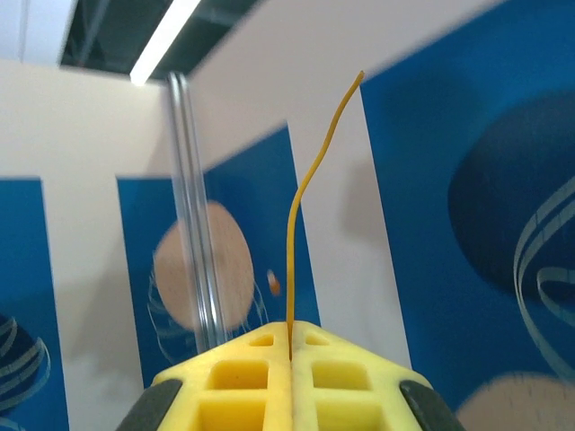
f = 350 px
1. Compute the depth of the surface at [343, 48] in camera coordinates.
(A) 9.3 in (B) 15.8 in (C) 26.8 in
B
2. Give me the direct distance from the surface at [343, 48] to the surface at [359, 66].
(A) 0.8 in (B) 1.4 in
B
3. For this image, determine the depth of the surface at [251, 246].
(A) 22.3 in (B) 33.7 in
A
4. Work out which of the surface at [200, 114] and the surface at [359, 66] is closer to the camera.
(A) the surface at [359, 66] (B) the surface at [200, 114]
A
